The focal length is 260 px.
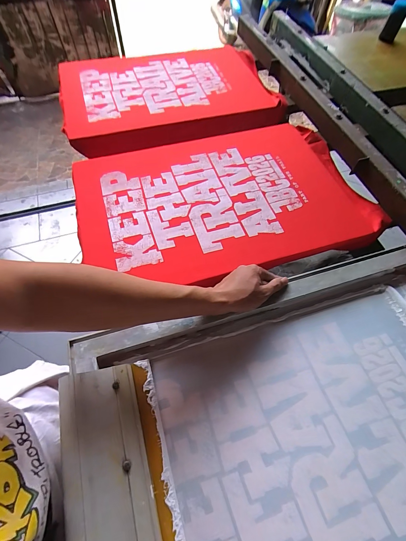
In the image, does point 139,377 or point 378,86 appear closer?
point 139,377

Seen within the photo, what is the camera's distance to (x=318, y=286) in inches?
18.61

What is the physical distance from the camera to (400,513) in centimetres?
34.4

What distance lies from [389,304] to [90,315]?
0.508m

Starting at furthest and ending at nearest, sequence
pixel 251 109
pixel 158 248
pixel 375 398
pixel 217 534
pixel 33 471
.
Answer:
1. pixel 251 109
2. pixel 158 248
3. pixel 375 398
4. pixel 217 534
5. pixel 33 471

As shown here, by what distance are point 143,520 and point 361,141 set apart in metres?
0.839

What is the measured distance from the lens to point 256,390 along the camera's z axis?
41.2 centimetres

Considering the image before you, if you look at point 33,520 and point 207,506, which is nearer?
point 33,520

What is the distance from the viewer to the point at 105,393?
1.205 ft

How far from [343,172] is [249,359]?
546 mm

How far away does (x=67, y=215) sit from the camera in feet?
5.688

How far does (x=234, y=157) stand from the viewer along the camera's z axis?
2.184 feet

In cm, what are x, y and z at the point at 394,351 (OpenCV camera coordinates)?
(32.3, 13.7, 44.6)

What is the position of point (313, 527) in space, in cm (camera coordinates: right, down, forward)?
(14.0, 32.7, 33.6)

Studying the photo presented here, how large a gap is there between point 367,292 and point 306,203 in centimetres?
23.6

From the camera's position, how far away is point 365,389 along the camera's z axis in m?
0.416

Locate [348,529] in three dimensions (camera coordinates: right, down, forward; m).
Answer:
(0.186, 0.330, 0.336)

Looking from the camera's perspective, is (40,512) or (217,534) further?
(217,534)

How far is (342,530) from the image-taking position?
33.6 centimetres

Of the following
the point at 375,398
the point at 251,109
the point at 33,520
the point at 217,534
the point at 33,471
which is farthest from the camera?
the point at 251,109

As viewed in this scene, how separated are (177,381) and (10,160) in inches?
92.42

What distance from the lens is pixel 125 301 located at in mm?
336

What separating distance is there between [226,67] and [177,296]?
1000mm
